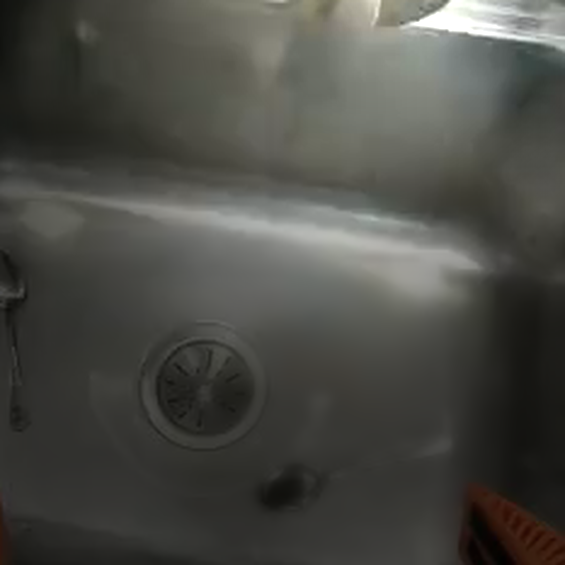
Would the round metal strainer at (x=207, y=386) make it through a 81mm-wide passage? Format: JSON {"result": false}
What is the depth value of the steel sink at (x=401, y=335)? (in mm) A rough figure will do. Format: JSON {"result_mm": 518}
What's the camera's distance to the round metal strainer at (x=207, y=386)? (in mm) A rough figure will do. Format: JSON {"result_mm": 515}
